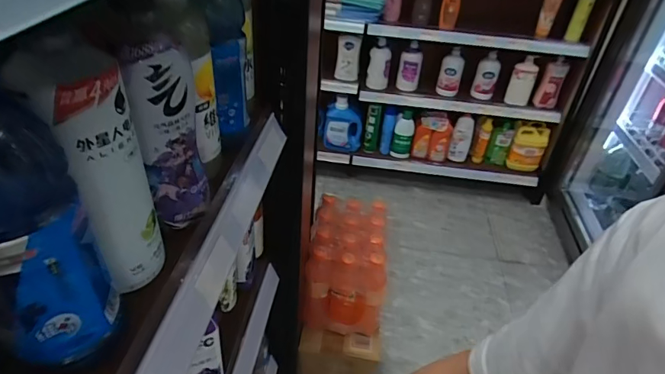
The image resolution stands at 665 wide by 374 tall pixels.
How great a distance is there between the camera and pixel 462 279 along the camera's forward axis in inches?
73.82

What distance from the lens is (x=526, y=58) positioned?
178.2cm

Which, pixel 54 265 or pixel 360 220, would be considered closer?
pixel 54 265

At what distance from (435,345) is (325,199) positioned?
2.860 feet

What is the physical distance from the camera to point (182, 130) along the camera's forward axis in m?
0.342

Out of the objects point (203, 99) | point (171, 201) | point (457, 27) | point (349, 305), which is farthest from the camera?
point (457, 27)

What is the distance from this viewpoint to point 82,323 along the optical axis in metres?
0.273

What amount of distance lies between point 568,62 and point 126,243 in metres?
1.907

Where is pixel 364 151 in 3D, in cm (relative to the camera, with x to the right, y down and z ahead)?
(16.7, -18.3, 227.7)

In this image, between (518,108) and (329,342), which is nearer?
(329,342)

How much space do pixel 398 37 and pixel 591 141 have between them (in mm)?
951

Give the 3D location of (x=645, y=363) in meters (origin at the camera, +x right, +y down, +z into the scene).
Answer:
(0.147, 0.083, 0.208)

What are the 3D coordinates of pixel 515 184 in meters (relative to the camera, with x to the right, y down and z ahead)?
(0.928, -0.014, 2.242)

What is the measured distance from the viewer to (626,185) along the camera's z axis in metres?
1.927

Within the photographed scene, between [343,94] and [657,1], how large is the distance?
121.9cm

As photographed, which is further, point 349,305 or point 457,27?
point 457,27

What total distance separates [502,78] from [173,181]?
182.6 cm

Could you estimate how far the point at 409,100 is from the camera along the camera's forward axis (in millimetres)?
2023

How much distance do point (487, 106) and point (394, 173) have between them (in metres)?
0.567

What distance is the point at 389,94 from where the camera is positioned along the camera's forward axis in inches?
80.05

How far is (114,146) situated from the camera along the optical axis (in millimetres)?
278

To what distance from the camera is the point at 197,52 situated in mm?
385

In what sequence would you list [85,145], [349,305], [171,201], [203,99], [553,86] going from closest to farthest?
[85,145] < [171,201] < [203,99] < [349,305] < [553,86]
